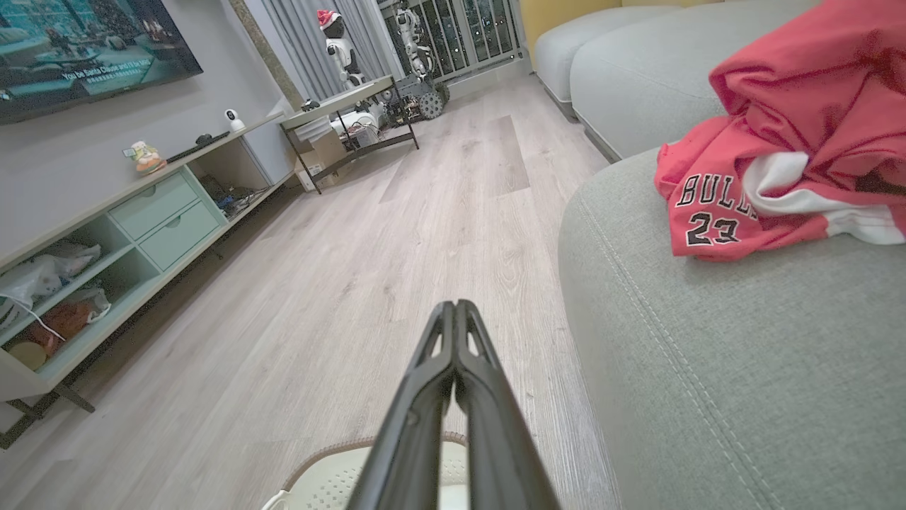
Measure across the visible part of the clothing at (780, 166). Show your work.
Physical size ≈ 15.0 cm
Edges: (780, 27), (780, 246)
Apparent size = 246 - 27 = 219 px
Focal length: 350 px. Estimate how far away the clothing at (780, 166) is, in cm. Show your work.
Distance = focal length * physical size / apparent size = 350 * 15.0 / 219 = 24.0 cm
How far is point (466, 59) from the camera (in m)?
3.60
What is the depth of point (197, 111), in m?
2.16
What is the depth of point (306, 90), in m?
3.26
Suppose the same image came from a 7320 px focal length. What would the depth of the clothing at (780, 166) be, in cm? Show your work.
Distance = focal length * physical size / apparent size = 7320 * 15.0 / 219 = 501.4 cm
